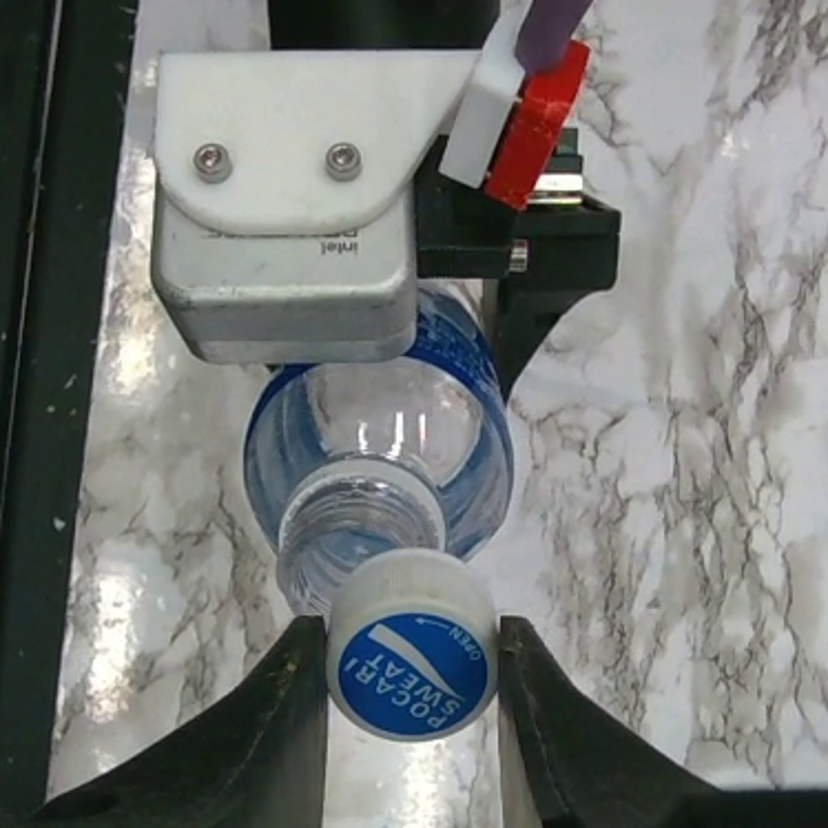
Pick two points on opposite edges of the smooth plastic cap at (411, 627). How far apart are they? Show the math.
Actual size ~ 3.1 cm
Opposite edges: (411, 550), (411, 740)
Size in pixels = 740 - 550 = 190 px
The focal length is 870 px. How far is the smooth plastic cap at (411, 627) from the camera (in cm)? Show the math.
Distance from the camera = focal length * actual size / size in pixels = 870 * 3.1 / 190 = 14.2 cm
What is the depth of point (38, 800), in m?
0.40
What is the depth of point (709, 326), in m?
0.42
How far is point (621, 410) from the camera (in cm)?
42.1
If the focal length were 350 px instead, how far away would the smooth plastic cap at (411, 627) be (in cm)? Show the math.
Distance from the camera = focal length * actual size / size in pixels = 350 * 3.1 / 190 = 5.7 cm
